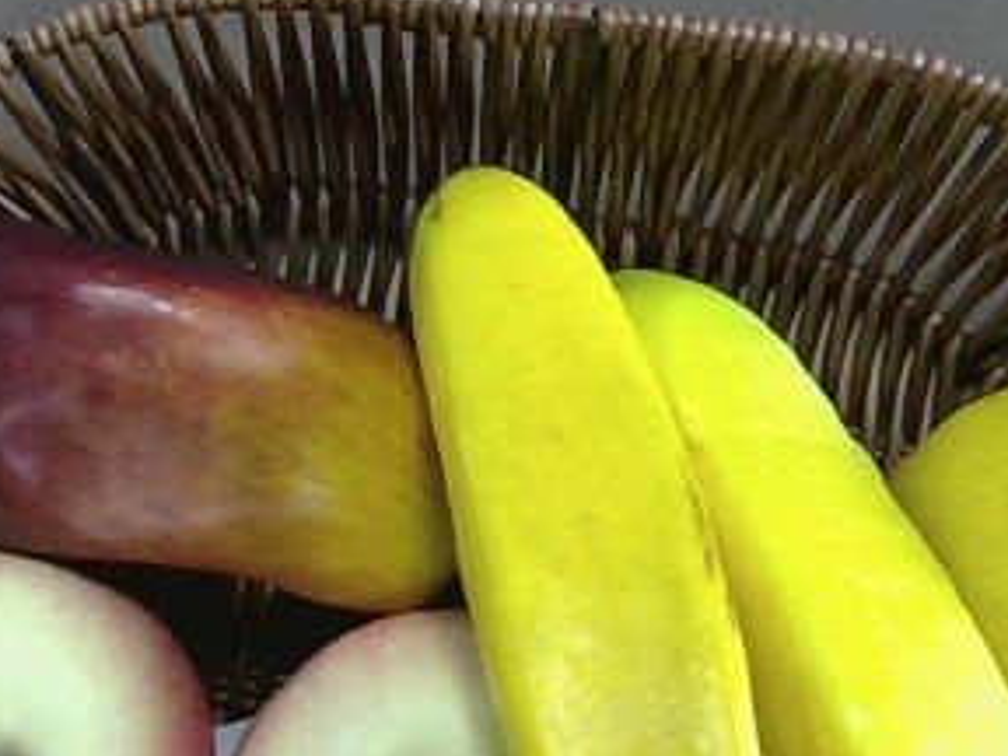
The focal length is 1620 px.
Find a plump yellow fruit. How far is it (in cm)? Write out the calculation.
Position in the image: (586, 558)
Edges: (484, 644), (725, 599)
Apparent span = sqrt((725 - 484)^2 + (644 - 599)^2) = 245 px
Physical span: about 3.5 cm
Distance from the camera = focal length * physical span / apparent span = 1620 * 3.5 / 245 = 23.1 cm
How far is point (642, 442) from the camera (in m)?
0.25
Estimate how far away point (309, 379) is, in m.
0.28
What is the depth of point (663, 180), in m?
0.31
